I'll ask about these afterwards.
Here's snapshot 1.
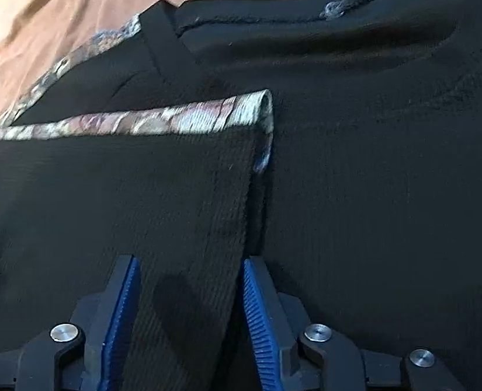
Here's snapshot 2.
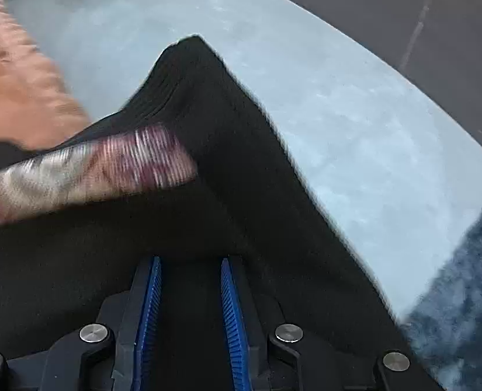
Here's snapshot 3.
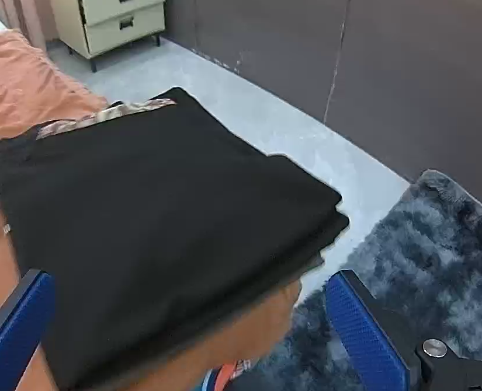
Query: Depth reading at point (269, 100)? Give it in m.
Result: 1.466 m
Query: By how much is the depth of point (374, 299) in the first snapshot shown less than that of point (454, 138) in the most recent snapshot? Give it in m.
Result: 0.968 m
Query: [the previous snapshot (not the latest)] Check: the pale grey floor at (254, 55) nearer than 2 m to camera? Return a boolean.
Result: true
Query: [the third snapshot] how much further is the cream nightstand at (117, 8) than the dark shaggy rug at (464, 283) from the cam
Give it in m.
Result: 0.533 m
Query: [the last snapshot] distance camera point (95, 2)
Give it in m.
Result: 1.332 m
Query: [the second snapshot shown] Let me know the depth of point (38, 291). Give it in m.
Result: 0.128 m
